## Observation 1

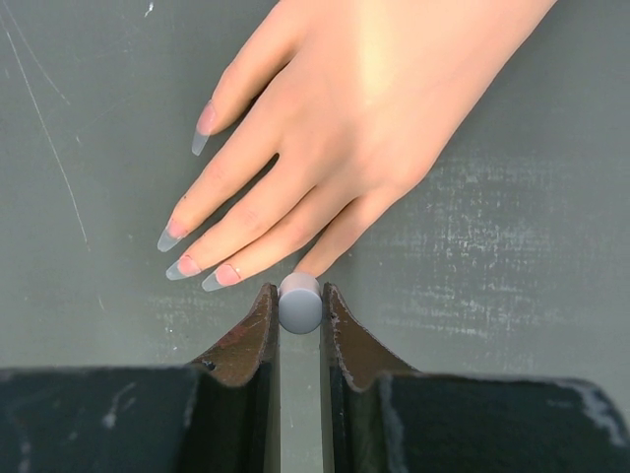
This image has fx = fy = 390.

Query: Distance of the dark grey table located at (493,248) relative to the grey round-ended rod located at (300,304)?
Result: about 9.6 centimetres
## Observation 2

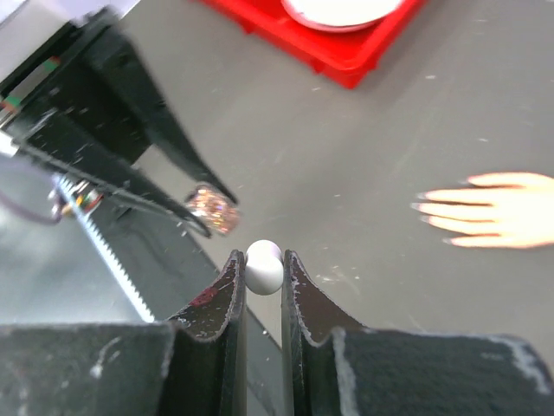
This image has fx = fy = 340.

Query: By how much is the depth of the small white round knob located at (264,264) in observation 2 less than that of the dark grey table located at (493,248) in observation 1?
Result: 4.5 centimetres
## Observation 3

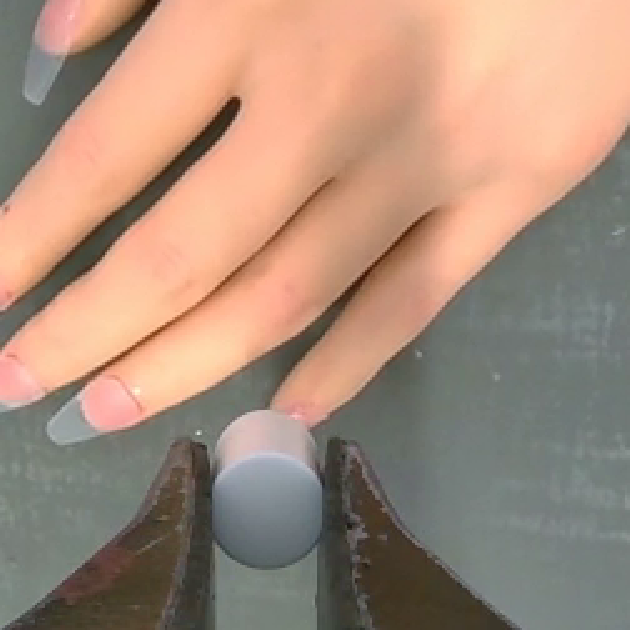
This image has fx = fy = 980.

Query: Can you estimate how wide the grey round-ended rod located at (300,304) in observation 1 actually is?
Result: about 1.4 centimetres
